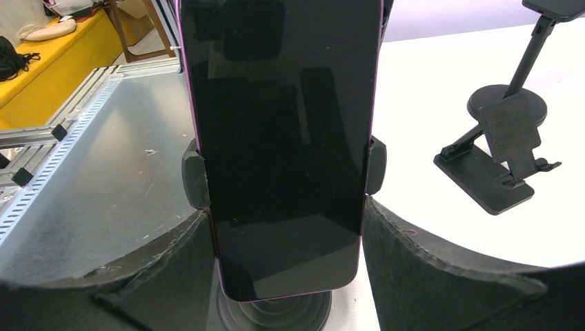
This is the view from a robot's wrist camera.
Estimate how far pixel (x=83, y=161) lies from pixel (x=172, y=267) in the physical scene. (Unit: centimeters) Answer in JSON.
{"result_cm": 62.2}
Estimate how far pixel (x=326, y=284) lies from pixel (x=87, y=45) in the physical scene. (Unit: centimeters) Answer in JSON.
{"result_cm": 288.5}
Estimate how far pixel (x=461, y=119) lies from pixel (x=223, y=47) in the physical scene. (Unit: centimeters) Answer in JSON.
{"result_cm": 52.2}
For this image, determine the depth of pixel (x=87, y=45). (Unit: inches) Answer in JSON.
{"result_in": 90.8}
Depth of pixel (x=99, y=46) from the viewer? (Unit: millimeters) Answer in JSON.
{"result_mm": 2416}
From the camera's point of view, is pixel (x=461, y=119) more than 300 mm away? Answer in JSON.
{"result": true}
